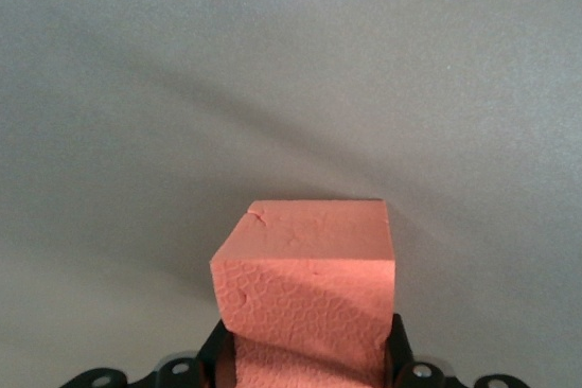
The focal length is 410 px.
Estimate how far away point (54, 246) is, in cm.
19.8
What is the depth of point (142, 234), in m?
0.193
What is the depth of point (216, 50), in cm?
16.7
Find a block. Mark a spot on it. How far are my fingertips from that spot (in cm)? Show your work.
Where the fingertips would meet: pixel (312, 348), depth ≈ 16.4 cm
Block: pixel (303, 268), depth ≈ 13.0 cm
Forward = object depth - fingertip depth = 13.0 - 16.4 = -3.4 cm
Right of the fingertips ≈ -0.1 cm
Down from the fingertips ≈ -3.8 cm
Distance = √(forward² + right² + down²) = √((-3.4)² + (-0.1)² + (-3.8)²) = 5.1 cm
